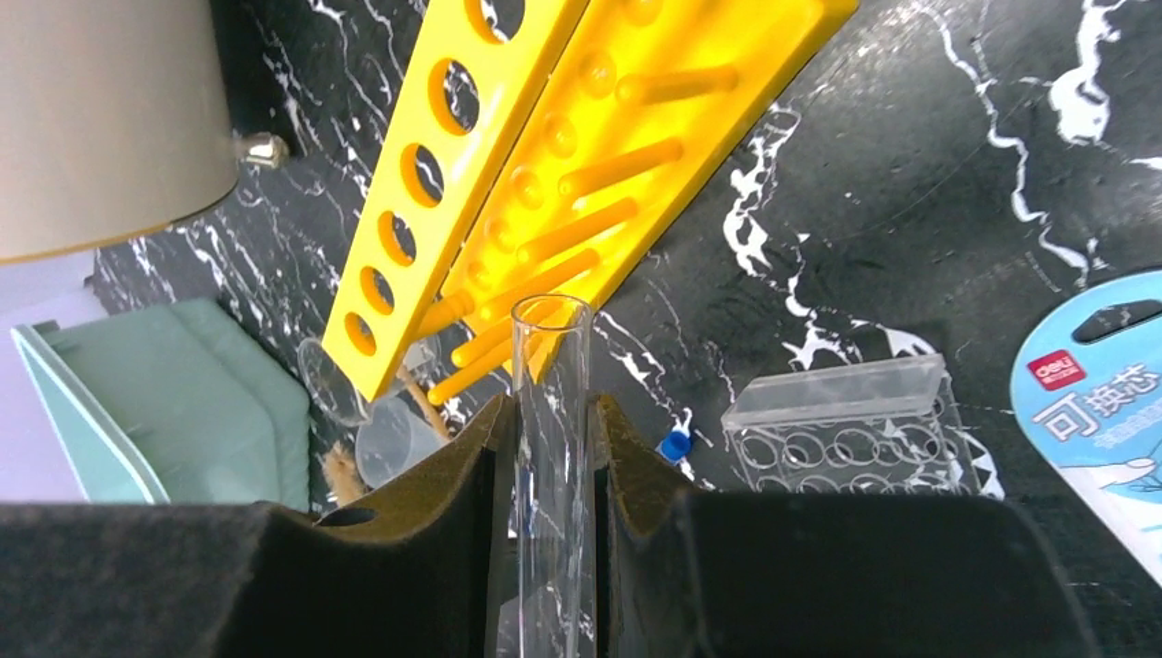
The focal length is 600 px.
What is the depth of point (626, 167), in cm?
19.5
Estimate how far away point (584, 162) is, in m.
0.249
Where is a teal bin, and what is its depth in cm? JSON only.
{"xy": [176, 407], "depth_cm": 46.4}
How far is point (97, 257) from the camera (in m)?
0.760
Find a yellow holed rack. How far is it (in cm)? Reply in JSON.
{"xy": [647, 55], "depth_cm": 21.4}
